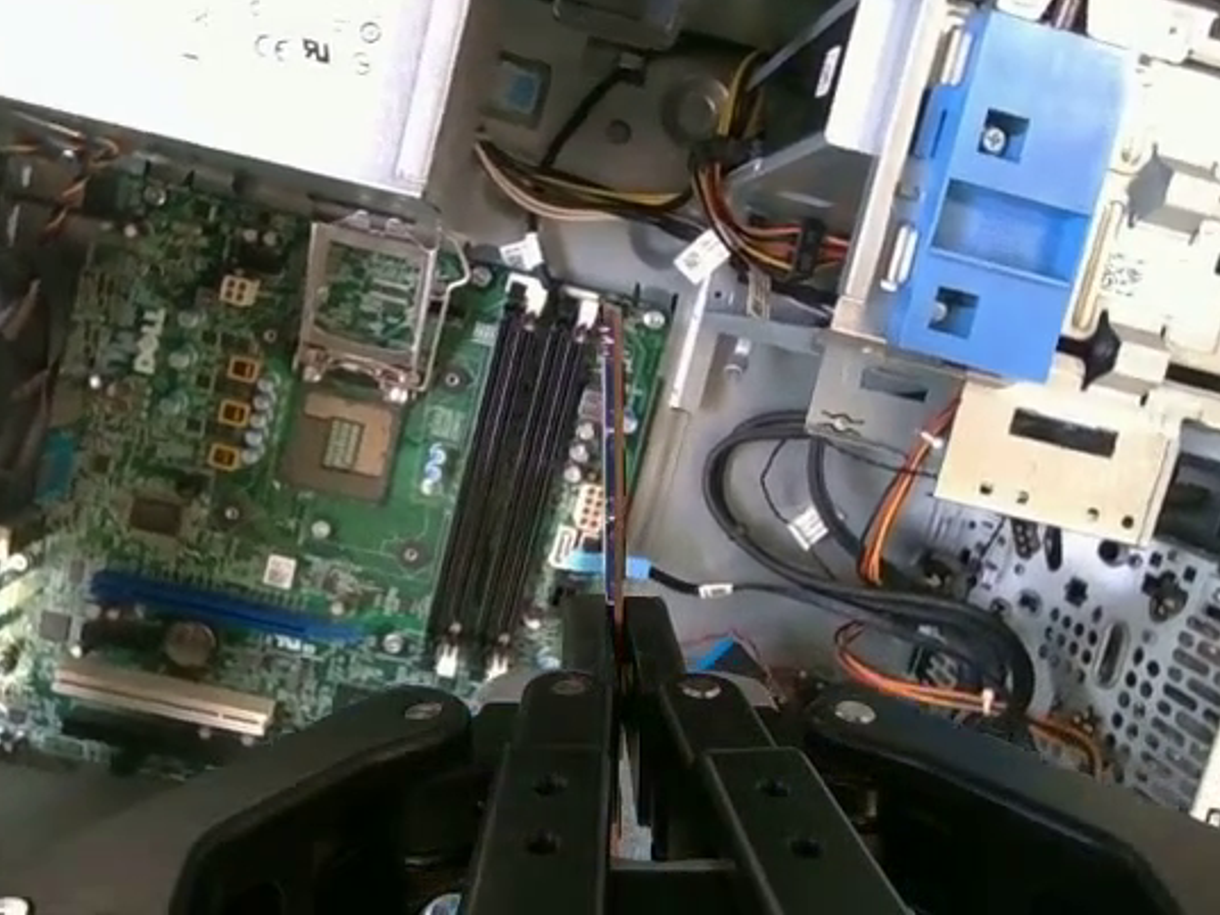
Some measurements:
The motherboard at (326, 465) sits 36.8 cm from the camera.
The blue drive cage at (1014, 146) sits 21.6 cm from the camera.
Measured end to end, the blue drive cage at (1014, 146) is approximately 8.1 cm.
